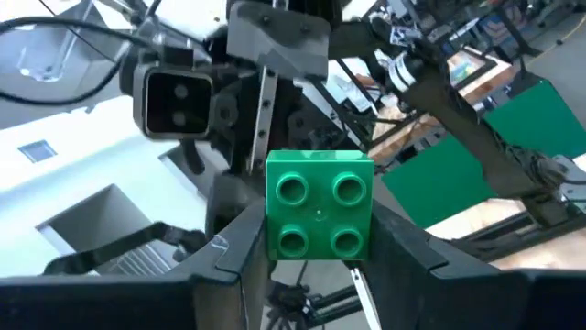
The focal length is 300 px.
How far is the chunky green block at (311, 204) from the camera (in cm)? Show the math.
Actual size: about 3.2 cm
Edge pixels: (265, 204), (371, 205)
Apparent size = sqrt((371 - 265)^2 + (205 - 204)^2) = 106 px
Distance = focal length * actual size / apparent size = 300 * 3.2 / 106 = 9.1 cm
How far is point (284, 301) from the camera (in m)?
0.787
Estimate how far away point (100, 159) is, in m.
3.605
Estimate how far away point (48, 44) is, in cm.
204.3
